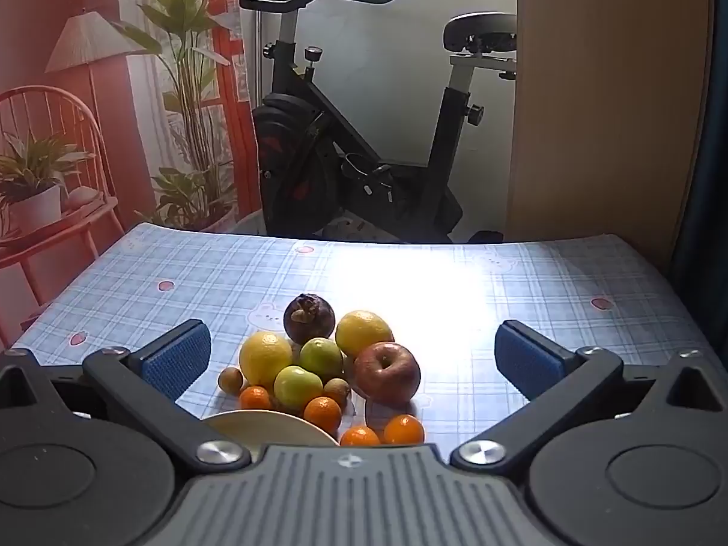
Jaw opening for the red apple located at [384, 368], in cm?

Maybe 6.5 cm.

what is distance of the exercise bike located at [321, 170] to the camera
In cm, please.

Approximately 142.2 cm.

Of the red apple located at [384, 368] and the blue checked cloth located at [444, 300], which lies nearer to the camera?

The red apple is the nearer one.

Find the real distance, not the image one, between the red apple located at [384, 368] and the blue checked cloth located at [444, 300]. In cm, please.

About 18.6 cm.

